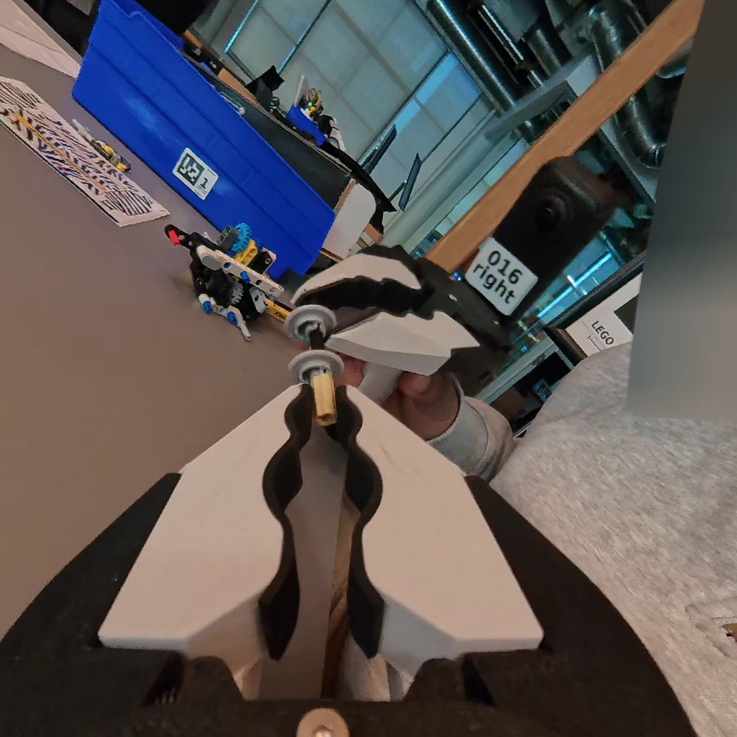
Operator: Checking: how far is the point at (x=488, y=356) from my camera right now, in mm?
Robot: 241 mm
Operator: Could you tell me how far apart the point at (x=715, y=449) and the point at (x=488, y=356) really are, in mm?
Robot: 112 mm
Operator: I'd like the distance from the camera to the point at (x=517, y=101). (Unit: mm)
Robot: 5583 mm
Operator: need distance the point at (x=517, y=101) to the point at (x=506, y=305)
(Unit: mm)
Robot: 6176 mm
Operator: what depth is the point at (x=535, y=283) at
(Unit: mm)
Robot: 278 mm
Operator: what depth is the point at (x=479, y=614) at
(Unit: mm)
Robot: 65 mm
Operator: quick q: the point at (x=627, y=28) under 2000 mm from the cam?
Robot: no
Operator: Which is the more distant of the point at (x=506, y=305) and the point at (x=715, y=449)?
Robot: the point at (x=506, y=305)
